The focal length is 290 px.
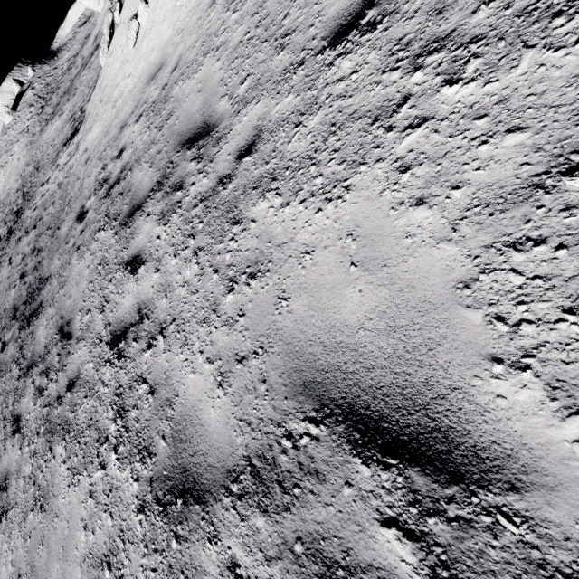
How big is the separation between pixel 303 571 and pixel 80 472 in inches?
120

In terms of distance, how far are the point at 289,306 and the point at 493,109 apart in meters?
1.59

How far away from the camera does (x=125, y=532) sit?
8.06ft

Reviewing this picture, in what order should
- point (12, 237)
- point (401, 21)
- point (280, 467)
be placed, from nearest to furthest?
1. point (280, 467)
2. point (401, 21)
3. point (12, 237)

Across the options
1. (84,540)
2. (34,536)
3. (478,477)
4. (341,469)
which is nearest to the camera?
(478,477)

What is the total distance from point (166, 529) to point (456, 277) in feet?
8.74

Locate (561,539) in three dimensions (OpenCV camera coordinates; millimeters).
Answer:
(934, 859, 995)

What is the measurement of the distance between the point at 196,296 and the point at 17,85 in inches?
3793

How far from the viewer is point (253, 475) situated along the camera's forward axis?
72.9 inches

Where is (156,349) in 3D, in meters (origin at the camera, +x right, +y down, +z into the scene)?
(-1.40, 0.63, 3.04)

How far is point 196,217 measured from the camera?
330 centimetres

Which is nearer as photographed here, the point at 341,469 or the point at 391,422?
the point at 391,422

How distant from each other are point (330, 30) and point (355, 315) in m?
2.62

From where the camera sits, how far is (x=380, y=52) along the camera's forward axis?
2123 millimetres

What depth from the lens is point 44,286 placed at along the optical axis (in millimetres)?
7773

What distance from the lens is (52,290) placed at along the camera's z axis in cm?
682

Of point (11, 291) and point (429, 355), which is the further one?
point (11, 291)

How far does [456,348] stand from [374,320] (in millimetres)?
426

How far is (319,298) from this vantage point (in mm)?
1909

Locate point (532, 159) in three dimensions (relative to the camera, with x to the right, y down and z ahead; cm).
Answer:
(112, -60, 133)

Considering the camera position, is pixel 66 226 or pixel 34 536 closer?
pixel 34 536

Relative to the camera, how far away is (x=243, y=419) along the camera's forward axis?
6.68 feet

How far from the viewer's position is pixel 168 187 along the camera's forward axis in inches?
160
